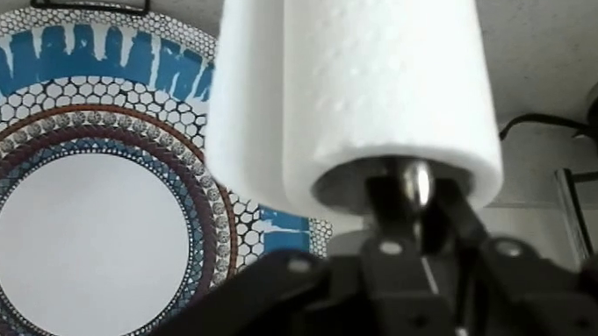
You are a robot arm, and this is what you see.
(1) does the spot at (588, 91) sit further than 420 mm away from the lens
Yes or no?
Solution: yes
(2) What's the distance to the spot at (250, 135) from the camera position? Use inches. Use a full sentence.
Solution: The spot at (250, 135) appears at a camera distance of 7.0 in.
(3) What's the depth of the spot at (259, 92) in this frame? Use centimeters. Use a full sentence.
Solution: Along the camera's viewing axis, the spot at (259, 92) is 17.7 cm out.
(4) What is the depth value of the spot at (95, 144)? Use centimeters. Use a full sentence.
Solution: The spot at (95, 144) has a depth from the camera of 56.6 cm.
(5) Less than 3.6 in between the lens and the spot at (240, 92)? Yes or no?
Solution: no
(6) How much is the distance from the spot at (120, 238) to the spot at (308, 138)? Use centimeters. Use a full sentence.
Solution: A string stretched from the spot at (120, 238) to the spot at (308, 138) would measure 45.7 cm.
